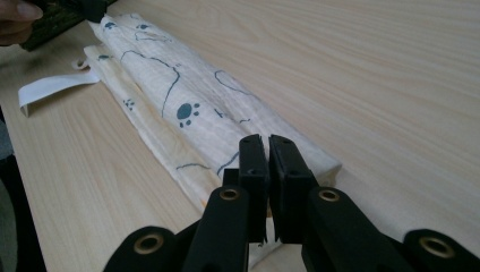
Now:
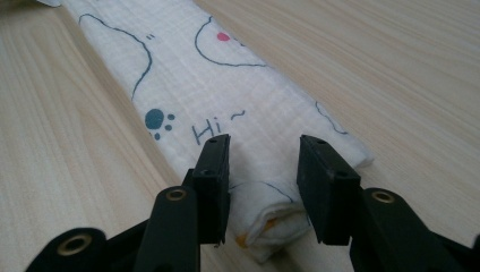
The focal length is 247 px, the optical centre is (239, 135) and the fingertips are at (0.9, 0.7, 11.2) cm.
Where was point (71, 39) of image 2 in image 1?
[105, 109]
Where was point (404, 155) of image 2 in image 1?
[364, 173]
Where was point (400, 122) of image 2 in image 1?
[361, 144]
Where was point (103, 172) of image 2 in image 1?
[132, 212]
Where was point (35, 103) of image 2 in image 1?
[84, 164]
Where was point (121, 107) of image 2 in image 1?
[142, 159]
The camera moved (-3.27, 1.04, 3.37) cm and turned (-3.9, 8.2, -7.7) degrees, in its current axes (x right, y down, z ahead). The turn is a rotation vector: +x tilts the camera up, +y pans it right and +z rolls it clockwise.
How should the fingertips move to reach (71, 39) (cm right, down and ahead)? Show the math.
Same point in image 1: (105, 109)
Lens distortion: small
Corrected for the turn = (105, 109) rotated by (3.9, -8.2, 7.7) degrees = (60, 66)
Parallax in y = 66 - 39 = 27 px
Pixels from centre = 66 - 135 = -69 px
Depth = (focal length × move down - pixels from centre × move ahead) / parallax = (247 × 1.04 - (-69) × 3.37) / 27 = (256.88 - (-232.53)) / 27 = 489.41 / 27 = 18.1 cm
Right of the camera ≈ -12.4 cm
Down from the camera ≈ -7.2 cm
Offset = (right, down, depth) - fingertips = (-12.4, -7.2, 18.1) - (0.9, 0.7, 11.2) = (-13.3, -7.9, 6.9) cm
If I closed now, would that point be between the fingertips? no
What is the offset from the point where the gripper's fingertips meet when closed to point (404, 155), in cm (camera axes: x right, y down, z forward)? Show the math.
Same point in image 1: (364, 173)
Lens distortion: small
Corrected for the turn = (364, 173) rotated by (3.9, -8.2, 7.7) degrees = (317, 167)
Parallax in x = 317 - 404 = -87 px
Pixels from centre = 317 - 239 = 78 px
Depth = (focal length × move right - pixels from centre × move ahead) / parallax = (247 × (-3.27) - 78 × 3.37) / (-87) = (-807.69 - 262.86) / (-87) = -1070.55 / (-87) = 12.3 cm
Right of the camera = (x - centre x) × depth / focal length = (404 - 239) × 12.3 / 247 = 8.2 cm
Down from the camera = (y - centre y) × depth / focal length = (155 - 135) × 12.3 / 247 = 1.0 cm
Offset = (right, down, depth) - fingertips = (8.2, 1.0, 12.3) - (0.9, 0.7, 11.2) = (7.3, 0.3, 1.1) cm
If I closed now, would that point be between the fingertips? no
